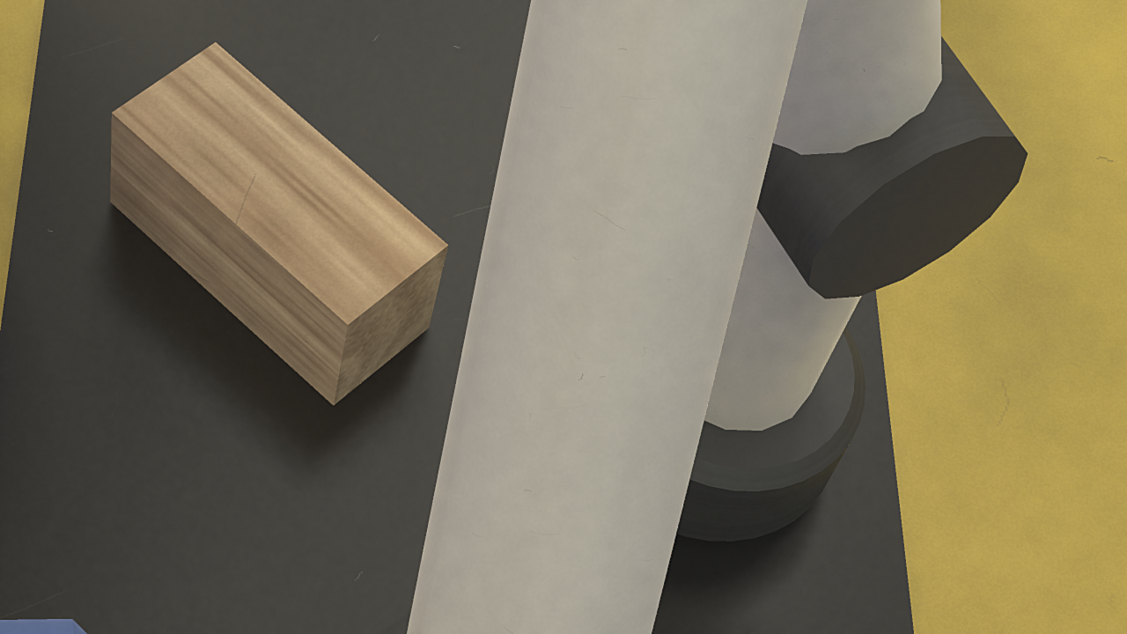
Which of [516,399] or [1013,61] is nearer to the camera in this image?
[516,399]

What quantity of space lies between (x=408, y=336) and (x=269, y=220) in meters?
0.052

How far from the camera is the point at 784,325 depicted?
0.519 metres

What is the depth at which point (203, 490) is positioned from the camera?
564 mm

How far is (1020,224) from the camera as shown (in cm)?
65.8

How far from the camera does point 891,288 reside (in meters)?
0.637

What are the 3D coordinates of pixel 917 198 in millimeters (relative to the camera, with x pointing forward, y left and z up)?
(466, -73, 24)

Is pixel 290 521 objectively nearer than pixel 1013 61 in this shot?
Yes

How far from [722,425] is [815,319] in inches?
2.02

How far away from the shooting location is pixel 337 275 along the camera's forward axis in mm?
559

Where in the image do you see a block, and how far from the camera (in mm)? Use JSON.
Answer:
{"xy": [275, 221], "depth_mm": 564}

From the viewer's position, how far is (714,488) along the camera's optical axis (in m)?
0.555

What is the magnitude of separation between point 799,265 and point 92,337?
0.201 m

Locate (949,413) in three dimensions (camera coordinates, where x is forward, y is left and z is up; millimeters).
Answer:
(618, -105, -26)

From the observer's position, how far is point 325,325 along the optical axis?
56.0 centimetres

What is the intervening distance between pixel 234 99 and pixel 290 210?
36mm

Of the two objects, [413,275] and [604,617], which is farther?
[413,275]

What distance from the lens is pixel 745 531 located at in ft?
1.886
